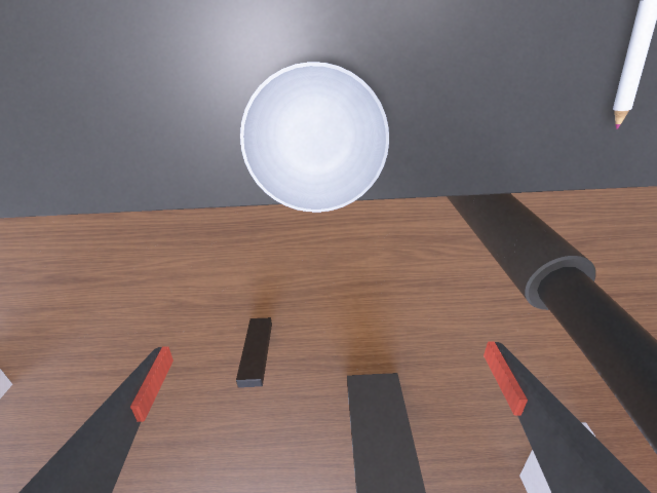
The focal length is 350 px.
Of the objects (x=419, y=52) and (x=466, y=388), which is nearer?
(x=419, y=52)

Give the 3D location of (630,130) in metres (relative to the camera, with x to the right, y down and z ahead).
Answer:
(0.324, -0.124, 0.376)

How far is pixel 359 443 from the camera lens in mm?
1494

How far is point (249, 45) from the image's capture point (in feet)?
1.066

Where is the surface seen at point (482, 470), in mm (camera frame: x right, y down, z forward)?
(1031, 1497, 2342)

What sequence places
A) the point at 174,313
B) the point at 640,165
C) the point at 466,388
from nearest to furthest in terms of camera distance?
the point at 640,165 < the point at 174,313 < the point at 466,388

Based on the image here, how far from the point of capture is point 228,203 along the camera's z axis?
40.8cm

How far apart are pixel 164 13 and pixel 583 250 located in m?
1.642

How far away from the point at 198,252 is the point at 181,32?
1.148m

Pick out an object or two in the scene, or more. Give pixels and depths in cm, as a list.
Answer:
- bowl (314, 137): 36.6 cm
- marker (634, 59): 32.8 cm

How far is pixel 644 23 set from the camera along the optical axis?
1.027 feet

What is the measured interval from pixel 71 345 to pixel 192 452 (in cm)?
100.2

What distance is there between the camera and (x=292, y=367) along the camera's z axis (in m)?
1.748

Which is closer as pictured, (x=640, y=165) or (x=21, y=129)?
(x=21, y=129)

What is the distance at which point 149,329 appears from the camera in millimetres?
1587

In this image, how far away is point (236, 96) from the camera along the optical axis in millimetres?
347

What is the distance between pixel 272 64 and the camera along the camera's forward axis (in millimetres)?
333

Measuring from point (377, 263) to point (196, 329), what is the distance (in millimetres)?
871
